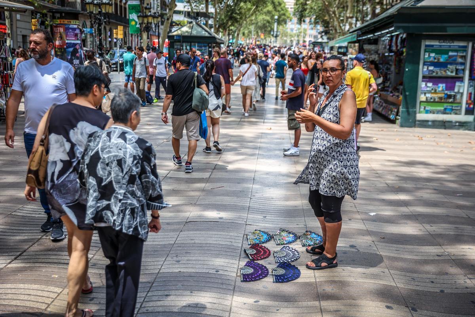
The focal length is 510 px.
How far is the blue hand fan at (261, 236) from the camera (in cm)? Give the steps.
Opposite edges: (246, 237), (272, 236)
True size ≈ 25.3 cm
Apparent size = √((272 - 246)² + (237 - 236)²) = 26 px
Distance from the camera = focal length × true size / apparent size = 510 × 25.3 / 26 = 496.3 cm
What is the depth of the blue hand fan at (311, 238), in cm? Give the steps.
Opposite edges: (299, 238), (322, 238)
True size ≈ 22.9 cm
Apparent size = 322 - 299 = 23 px
Distance from the camera = focal length × true size / apparent size = 510 × 22.9 / 23 = 507.8 cm
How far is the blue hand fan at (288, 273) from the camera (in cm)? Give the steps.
Opposite edges: (271, 272), (300, 272)
True size ≈ 24.2 cm
Apparent size = 300 - 271 = 29 px
Distance from the camera = focal length × true size / apparent size = 510 × 24.2 / 29 = 425.6 cm
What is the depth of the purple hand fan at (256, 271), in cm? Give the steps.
Opposite edges: (240, 271), (269, 271)
True size ≈ 24.1 cm
Apparent size = 269 - 240 = 29 px
Distance from the camera = focal length × true size / apparent size = 510 × 24.1 / 29 = 423.8 cm
